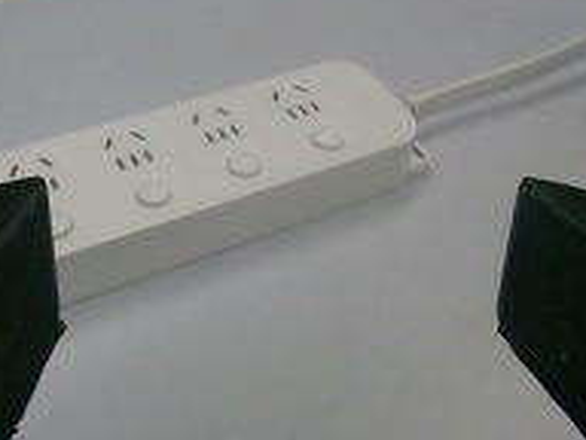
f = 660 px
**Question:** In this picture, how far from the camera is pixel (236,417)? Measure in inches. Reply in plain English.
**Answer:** About 9.5 in from the camera.

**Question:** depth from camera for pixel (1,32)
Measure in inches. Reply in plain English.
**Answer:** The depth is 15.6 in.

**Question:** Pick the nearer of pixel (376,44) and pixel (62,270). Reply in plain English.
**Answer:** Pixel (62,270) is closer.

